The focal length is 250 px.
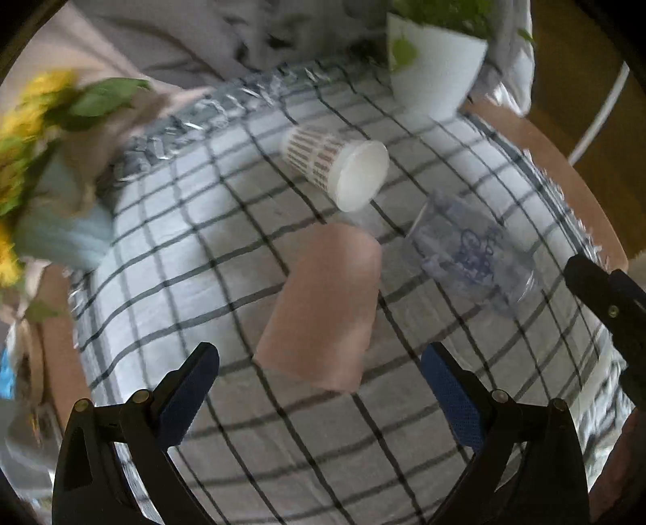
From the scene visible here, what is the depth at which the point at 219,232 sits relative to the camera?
9.48 inches

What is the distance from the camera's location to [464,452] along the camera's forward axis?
149 mm

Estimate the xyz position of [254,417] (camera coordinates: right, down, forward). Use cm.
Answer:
(-5.4, 12.0, 17.8)

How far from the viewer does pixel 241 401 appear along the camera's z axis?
18.3cm

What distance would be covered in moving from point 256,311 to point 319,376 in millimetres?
100

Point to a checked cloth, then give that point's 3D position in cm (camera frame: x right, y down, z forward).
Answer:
(170, 259), at (-16.3, -1.6, 23.5)

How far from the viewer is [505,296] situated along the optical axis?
0.485ft

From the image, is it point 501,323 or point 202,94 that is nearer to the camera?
point 501,323

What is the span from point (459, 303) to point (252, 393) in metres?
0.20

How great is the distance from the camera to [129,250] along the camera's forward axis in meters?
0.25

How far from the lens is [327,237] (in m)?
0.17

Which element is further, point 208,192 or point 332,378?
point 208,192

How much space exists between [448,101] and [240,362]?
1.350ft

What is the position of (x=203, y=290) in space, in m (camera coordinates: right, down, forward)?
(-0.111, 0.016, 0.220)

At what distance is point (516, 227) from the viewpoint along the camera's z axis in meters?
0.22

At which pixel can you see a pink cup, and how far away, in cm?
[323, 307], 14.6 cm

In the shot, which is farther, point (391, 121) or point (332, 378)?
point (391, 121)

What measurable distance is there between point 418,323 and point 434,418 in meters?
0.09

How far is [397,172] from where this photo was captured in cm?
25.0
